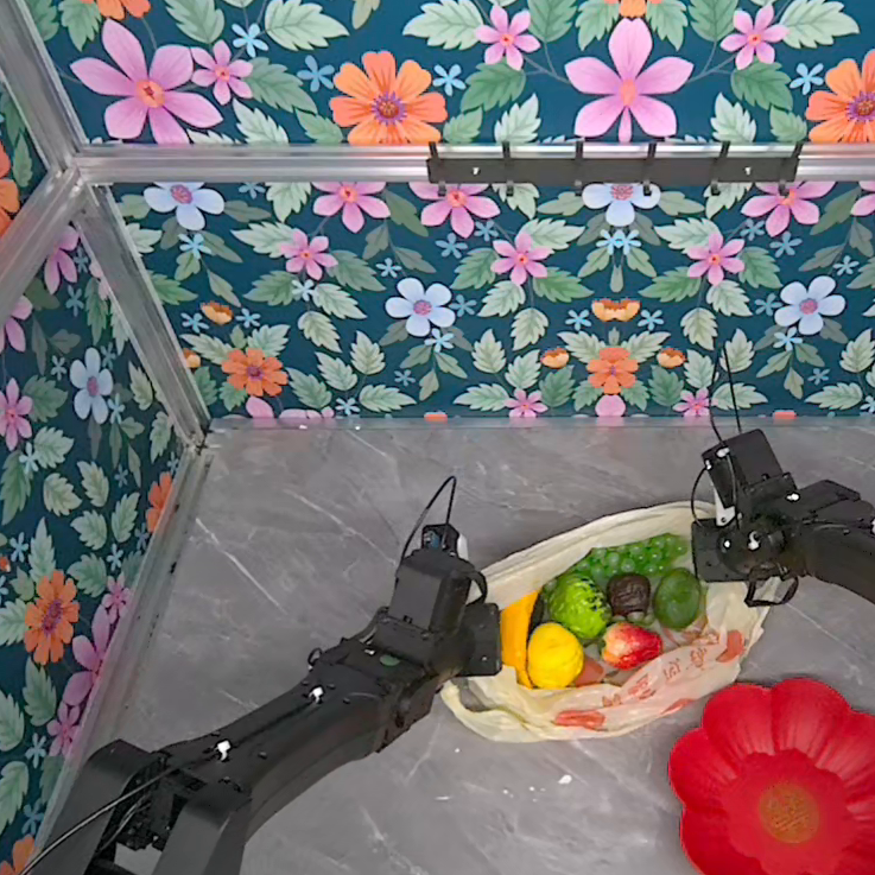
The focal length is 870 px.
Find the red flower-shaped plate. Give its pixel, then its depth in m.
(801, 803), 0.891 m
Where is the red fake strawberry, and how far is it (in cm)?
(627, 645), 96.3 cm
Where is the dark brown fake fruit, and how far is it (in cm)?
(631, 595), 99.7 cm
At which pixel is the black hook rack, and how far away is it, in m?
(507, 170), 0.935 m
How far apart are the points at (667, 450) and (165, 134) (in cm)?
71.2
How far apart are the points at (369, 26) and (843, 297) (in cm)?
64.3
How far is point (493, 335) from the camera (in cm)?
115.5
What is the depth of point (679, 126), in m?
0.938
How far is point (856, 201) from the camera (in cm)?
101.0
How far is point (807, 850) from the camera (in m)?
0.866
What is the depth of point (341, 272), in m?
1.082
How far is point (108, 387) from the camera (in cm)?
106.7
